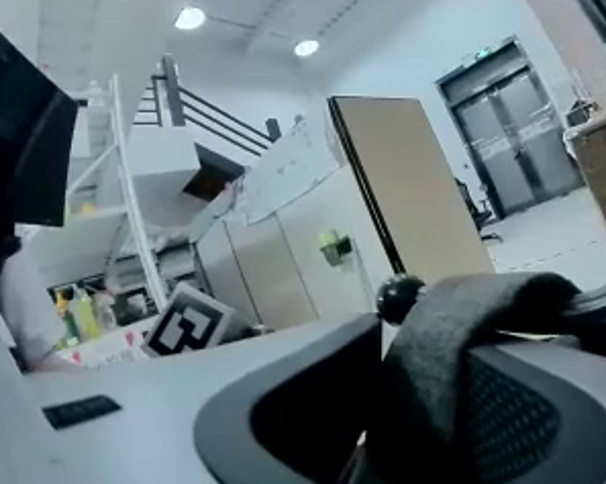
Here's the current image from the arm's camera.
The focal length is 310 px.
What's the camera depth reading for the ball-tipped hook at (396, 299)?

Somewhere near 0.4 ft.

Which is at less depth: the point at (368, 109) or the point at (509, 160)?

The point at (368, 109), by the look of it.

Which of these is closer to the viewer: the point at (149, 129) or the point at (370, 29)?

The point at (149, 129) is closer to the camera.

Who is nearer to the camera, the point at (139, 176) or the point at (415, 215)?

the point at (415, 215)

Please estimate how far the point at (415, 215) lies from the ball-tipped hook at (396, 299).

Estimated: 5.5 ft.

